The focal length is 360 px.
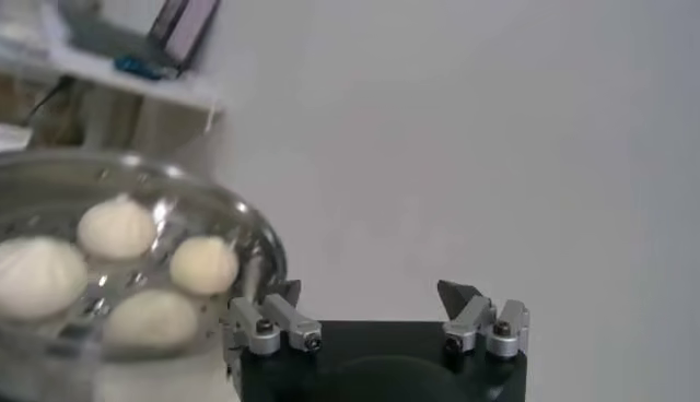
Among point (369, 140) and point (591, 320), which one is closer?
point (591, 320)

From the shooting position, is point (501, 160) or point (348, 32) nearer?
point (501, 160)

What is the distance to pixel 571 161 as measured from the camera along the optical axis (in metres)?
0.368

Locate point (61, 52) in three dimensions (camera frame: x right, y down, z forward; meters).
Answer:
(-0.583, -0.298, 0.708)

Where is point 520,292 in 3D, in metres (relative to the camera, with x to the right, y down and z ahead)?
(0.184, 0.099, 0.395)

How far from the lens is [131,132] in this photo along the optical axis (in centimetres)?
139.3

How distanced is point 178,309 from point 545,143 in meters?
0.418

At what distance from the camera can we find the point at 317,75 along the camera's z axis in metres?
0.671

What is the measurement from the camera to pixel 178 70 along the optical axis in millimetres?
931

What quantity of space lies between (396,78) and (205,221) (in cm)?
34.5

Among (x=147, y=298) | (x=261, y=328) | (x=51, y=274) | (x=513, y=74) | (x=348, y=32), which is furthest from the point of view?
(x=348, y=32)

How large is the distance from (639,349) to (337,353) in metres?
0.330

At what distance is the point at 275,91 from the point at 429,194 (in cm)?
45.6

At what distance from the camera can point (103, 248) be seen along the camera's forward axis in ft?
1.249

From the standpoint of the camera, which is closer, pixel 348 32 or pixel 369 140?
pixel 369 140

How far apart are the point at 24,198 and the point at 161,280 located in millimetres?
166

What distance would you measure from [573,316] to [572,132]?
18.7cm

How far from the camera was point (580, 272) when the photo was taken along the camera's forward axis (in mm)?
356

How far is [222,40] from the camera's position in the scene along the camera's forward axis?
957 mm

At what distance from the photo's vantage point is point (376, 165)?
1.827ft

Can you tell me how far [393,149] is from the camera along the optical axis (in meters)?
0.536

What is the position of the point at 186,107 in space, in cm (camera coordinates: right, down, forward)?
(-51.7, -29.3, 110.0)

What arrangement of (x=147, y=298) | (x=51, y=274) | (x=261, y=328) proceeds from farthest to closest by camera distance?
(x=147, y=298) > (x=51, y=274) > (x=261, y=328)
